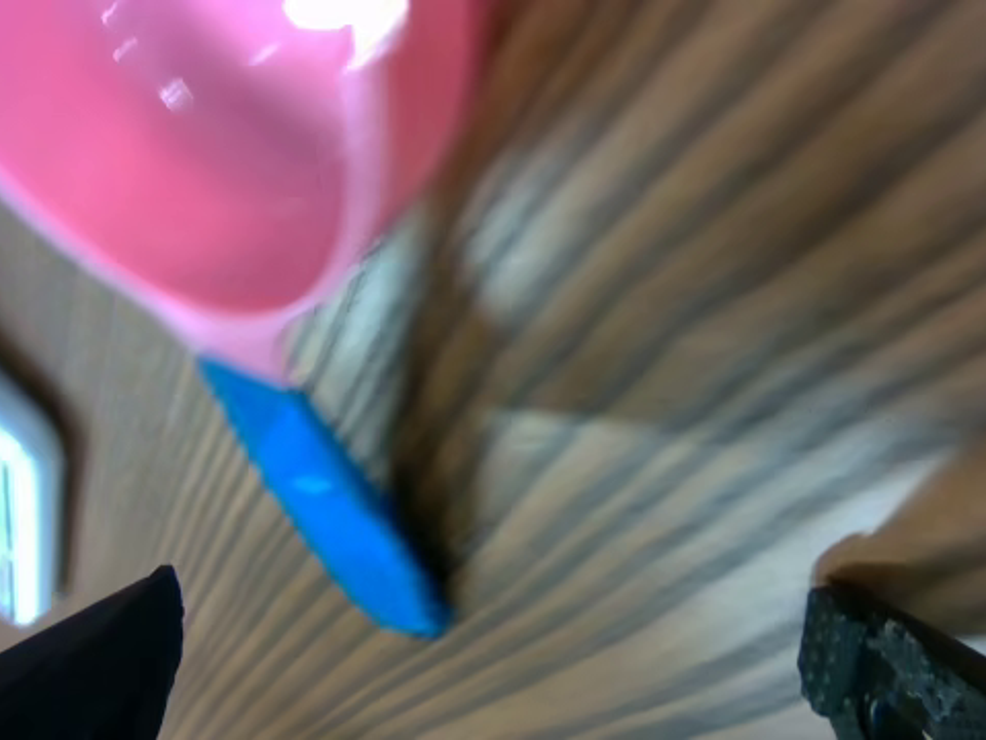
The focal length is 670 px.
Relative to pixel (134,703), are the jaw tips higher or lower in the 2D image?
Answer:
higher
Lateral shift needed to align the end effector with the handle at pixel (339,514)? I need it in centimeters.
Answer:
2.9 cm left
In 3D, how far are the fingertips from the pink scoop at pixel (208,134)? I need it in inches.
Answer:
roughly 3.2 in
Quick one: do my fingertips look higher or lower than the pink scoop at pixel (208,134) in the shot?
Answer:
lower
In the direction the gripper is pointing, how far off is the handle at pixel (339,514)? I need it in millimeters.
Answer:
roughly 25 mm
